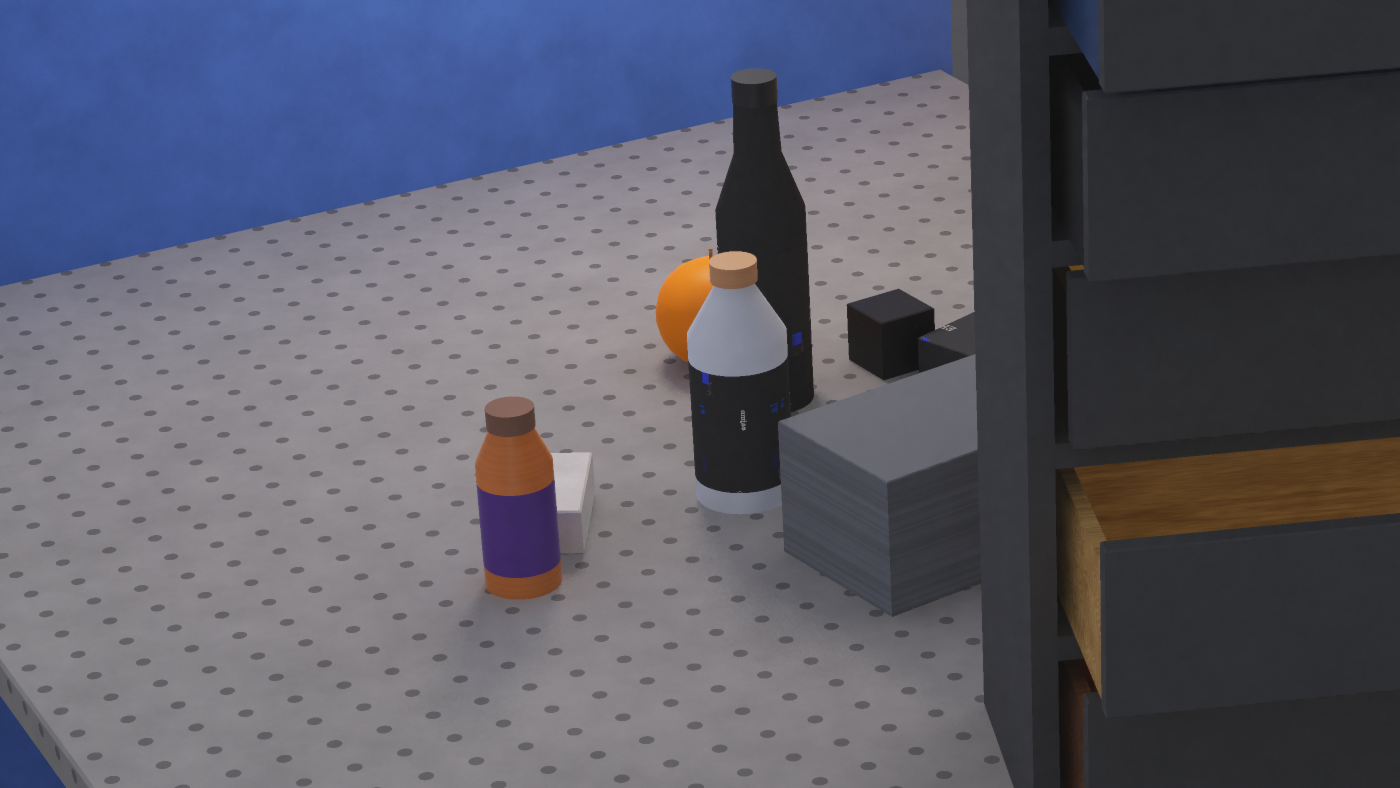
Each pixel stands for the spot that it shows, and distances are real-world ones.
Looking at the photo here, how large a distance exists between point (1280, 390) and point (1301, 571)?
0.329 ft

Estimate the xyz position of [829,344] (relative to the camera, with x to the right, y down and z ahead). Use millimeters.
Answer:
(91, -35, 2579)

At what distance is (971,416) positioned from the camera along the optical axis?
2247 mm

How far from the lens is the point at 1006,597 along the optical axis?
1.99m

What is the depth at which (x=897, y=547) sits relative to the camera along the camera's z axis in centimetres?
219.3

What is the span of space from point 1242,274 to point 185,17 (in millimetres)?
1149

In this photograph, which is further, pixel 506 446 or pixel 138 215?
pixel 138 215

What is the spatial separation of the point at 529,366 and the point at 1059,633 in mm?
734

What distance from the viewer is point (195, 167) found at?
2.80 metres

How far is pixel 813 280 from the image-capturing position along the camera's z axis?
268.4 centimetres

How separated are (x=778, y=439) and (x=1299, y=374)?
1.782 feet

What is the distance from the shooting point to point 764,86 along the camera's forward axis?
2397mm

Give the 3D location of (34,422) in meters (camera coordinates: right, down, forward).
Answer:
(-0.457, 0.020, 2.531)

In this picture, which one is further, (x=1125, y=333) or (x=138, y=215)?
(x=138, y=215)

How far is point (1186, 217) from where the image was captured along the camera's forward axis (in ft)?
5.78

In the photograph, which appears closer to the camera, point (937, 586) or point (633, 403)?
point (937, 586)

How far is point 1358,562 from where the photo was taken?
1.81 meters

